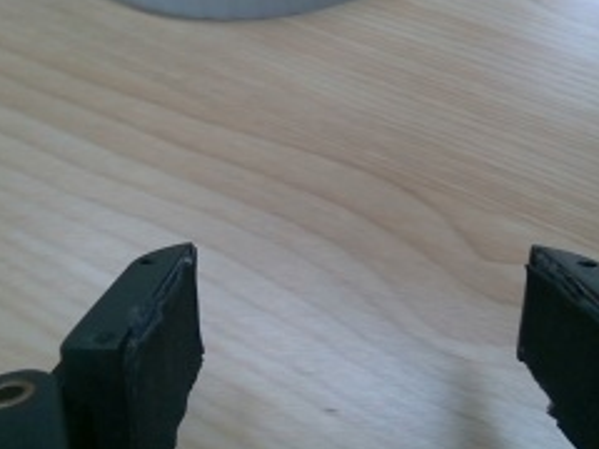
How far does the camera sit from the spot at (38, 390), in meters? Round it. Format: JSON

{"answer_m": 0.06}

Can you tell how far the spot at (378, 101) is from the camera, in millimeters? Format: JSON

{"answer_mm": 174}

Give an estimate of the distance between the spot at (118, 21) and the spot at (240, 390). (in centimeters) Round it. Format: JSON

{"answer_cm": 14}

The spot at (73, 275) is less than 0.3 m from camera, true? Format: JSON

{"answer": true}

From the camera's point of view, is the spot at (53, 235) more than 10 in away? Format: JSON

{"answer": false}

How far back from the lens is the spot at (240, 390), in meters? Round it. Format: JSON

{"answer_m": 0.13}

